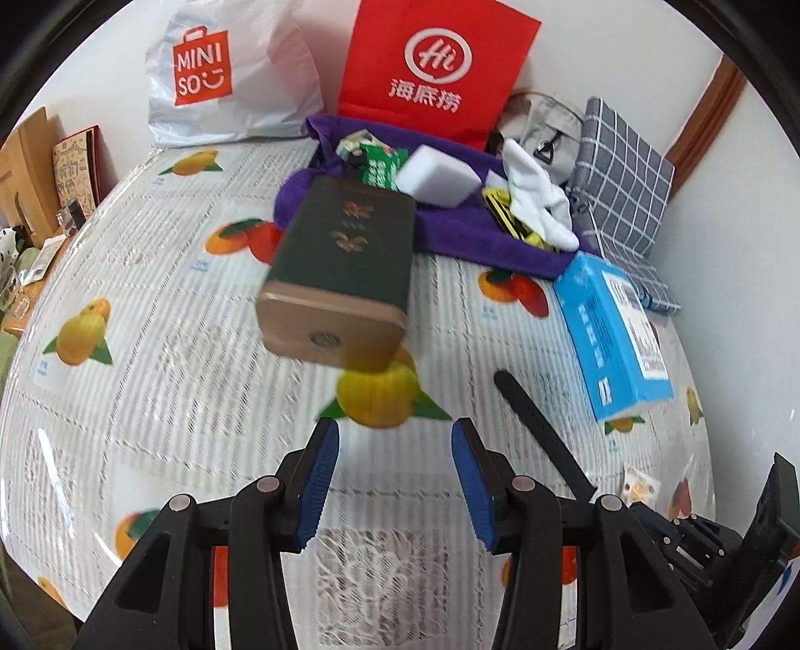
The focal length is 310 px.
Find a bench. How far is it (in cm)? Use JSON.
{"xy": [150, 350], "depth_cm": 16.4}
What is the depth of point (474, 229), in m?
0.25
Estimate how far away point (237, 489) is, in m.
0.14
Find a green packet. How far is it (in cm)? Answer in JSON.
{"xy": [383, 167], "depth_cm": 28.3}
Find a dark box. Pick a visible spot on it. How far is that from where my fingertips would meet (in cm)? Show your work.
Where the fingertips would meet: pixel (394, 427), depth ≈ 13.1 cm
Dark box: pixel (340, 265), depth ≈ 15.7 cm
Forward = object depth − fingertip depth = 15.7 − 13.1 = 2.6 cm
Right of the fingertips ≈ -2.9 cm
Down from the fingertips ≈ -7.8 cm
Straight-line distance = √(forward² + right² + down²) = √(2.6² + (-2.9)² + (-7.8)²) = 8.7 cm
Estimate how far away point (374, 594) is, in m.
0.13
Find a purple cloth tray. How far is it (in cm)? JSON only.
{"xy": [450, 235], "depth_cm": 25.2}
